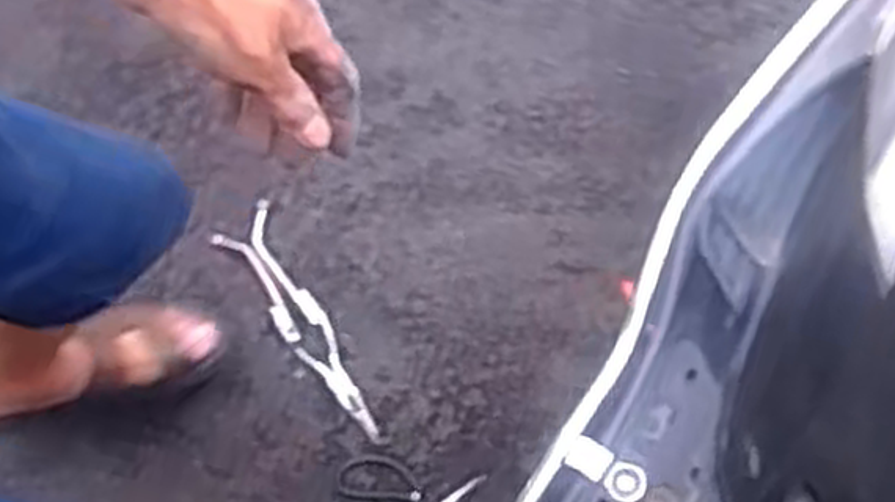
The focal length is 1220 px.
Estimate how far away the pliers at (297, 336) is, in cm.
136.0
